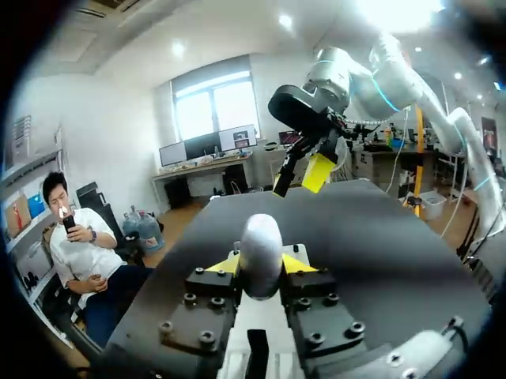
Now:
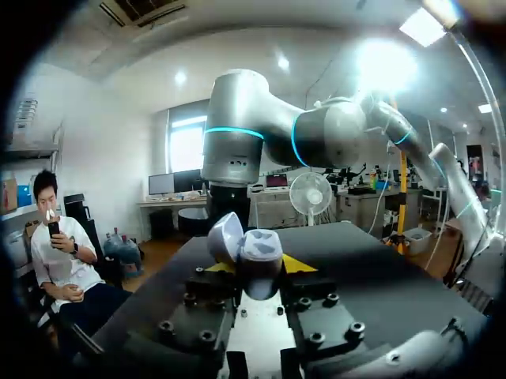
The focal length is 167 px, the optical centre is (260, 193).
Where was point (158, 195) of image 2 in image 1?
[171, 165]
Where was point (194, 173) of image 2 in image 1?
[204, 138]
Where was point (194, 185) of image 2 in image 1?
[206, 149]
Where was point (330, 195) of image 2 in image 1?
[345, 151]
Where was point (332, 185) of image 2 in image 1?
[347, 141]
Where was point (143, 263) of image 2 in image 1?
[163, 235]
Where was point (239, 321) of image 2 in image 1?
hidden
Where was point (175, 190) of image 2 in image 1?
[188, 157]
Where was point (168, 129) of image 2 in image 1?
[173, 100]
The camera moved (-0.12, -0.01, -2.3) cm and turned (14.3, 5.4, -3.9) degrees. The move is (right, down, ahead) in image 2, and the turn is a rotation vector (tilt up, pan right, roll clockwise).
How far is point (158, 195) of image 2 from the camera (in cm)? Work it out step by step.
In image 1: (171, 165)
Lens distortion: too large to triangulate
Depth ≈ 255.7 cm
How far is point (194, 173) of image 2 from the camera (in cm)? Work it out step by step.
In image 1: (204, 138)
Lens distortion: small
Corrected for the turn = (204, 138) rotated by (-14.3, -5.4, 3.9) degrees = (192, 176)
Disparity in y = 176 - 173 = 3 px, too small to triangulate
Depth ≈ 252.1 cm
